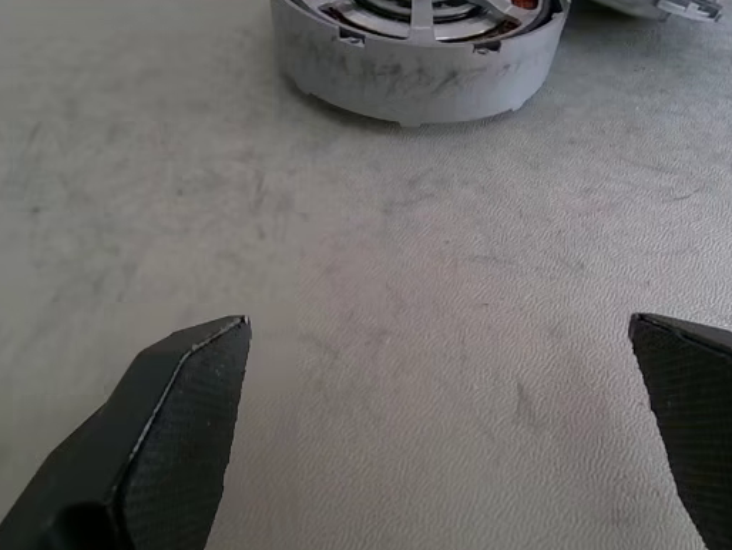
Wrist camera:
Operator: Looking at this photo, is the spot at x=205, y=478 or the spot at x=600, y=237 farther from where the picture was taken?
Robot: the spot at x=600, y=237
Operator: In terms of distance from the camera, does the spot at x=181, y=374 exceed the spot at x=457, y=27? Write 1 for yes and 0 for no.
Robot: 0
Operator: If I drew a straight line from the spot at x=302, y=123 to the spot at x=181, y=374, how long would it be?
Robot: 11.2 cm
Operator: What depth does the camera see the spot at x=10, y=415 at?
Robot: 10.5 cm
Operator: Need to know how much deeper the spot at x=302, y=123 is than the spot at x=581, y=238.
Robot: 2.7 cm
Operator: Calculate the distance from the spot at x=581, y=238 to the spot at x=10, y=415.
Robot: 13.2 cm
